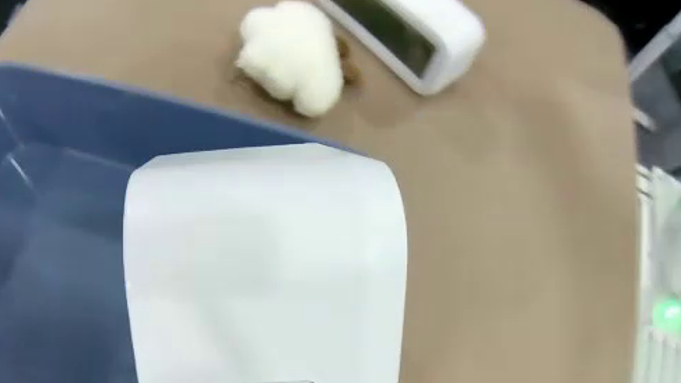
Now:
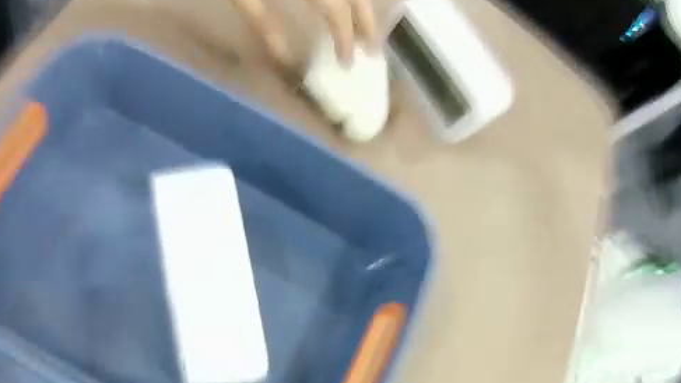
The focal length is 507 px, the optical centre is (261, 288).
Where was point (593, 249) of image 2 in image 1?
[643, 182]
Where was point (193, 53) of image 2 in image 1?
[117, 62]
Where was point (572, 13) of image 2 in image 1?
out of view
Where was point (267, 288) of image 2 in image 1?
hidden
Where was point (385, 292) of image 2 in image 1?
hidden
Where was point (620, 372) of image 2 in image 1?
out of view
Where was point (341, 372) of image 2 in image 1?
out of view
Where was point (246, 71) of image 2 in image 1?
[178, 66]
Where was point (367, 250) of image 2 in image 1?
hidden
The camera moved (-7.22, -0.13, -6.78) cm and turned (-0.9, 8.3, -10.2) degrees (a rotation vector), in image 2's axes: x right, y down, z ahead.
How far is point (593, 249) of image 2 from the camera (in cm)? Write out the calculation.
Match in image 1: (643, 182)
Lens distortion: too large to triangulate
Depth ≈ 50.0 cm
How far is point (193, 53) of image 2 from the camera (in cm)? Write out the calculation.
Match in image 1: (117, 62)
Lens distortion: too large to triangulate
Depth ≈ 41.4 cm
